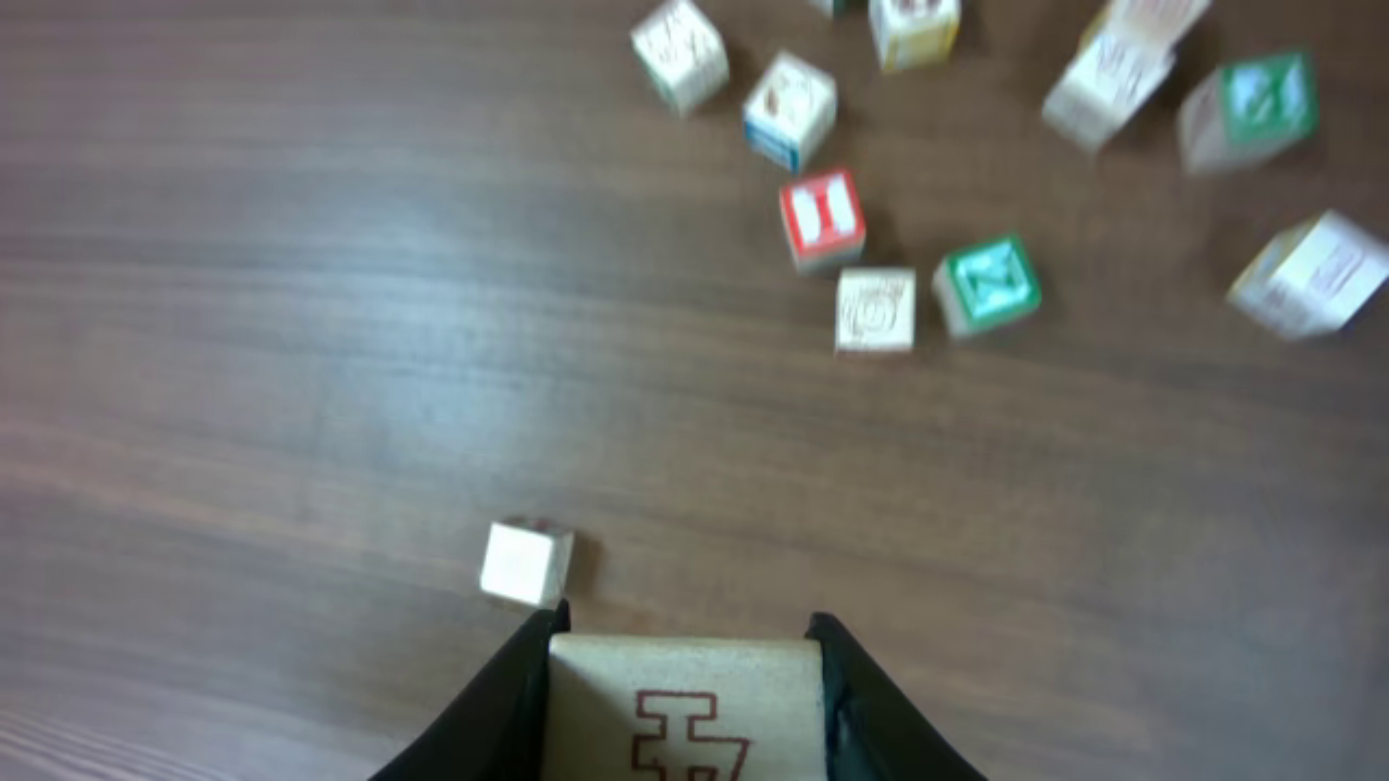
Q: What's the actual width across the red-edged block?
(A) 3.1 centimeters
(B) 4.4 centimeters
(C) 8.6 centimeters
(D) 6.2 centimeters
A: (A) 3.1 centimeters
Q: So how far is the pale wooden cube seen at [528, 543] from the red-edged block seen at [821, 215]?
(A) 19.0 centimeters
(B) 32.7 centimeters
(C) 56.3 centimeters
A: (A) 19.0 centimeters
